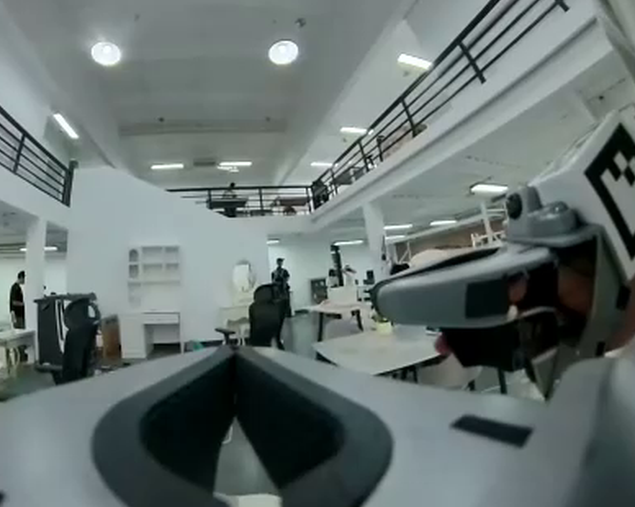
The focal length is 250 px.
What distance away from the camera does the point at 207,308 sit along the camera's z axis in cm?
404.1

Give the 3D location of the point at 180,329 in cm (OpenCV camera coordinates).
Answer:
(-219.5, 134.5, 363.0)

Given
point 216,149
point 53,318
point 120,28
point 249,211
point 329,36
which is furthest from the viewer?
point 216,149

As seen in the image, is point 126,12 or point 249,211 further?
point 249,211

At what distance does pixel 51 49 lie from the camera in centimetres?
169.9

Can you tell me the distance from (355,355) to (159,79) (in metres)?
6.600

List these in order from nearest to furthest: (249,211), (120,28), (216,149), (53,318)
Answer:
(53,318) → (120,28) → (249,211) → (216,149)

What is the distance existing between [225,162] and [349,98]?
5.025m

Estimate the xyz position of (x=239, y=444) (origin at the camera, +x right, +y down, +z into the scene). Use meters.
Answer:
(-0.456, 1.386, 1.504)

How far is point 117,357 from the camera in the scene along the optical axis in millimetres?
2884

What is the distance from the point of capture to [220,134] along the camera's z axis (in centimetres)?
685.7

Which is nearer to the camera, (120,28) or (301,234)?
(120,28)

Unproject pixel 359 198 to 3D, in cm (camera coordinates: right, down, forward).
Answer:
(83.2, -104.9, 488.1)

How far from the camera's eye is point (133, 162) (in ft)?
21.817

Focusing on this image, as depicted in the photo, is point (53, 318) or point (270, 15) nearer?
point (53, 318)

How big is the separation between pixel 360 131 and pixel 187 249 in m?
6.657

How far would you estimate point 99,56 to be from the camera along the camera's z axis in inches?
85.24

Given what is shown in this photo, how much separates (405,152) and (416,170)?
12.08 inches

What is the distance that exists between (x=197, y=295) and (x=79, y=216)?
2.761 meters

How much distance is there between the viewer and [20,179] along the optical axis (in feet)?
5.593

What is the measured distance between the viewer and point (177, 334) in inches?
149.88

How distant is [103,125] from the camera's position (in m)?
4.234

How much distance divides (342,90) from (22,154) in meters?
6.199
